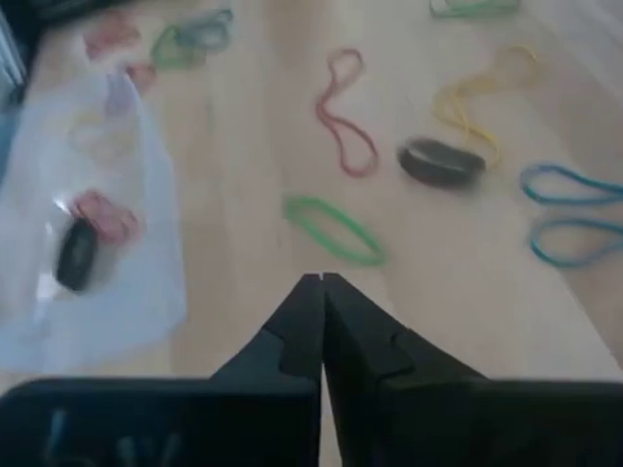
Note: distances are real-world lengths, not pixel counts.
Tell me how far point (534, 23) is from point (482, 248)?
223 mm

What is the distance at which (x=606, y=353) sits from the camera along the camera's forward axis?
0.22 meters

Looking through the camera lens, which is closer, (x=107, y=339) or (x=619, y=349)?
(x=619, y=349)

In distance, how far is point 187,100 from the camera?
1.326 feet

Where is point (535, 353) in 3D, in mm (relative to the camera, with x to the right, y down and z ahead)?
(114, 61, 224)

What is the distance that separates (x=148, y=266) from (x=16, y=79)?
38.9cm

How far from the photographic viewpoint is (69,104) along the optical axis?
1.472ft

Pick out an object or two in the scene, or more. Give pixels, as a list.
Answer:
- green band (334,230)

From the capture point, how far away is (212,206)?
1.061ft

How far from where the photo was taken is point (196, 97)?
1.324 ft

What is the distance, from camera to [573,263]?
245mm

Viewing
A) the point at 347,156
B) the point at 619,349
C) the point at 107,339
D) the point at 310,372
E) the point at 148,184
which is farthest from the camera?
the point at 148,184

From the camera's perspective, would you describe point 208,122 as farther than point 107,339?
Yes

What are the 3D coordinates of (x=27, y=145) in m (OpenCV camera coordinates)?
(-0.302, -0.093, 0.424)

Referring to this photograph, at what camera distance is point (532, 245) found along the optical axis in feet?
0.84

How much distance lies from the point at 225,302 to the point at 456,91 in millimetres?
238

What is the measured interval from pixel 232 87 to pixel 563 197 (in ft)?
0.95

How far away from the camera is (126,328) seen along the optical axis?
27.7cm
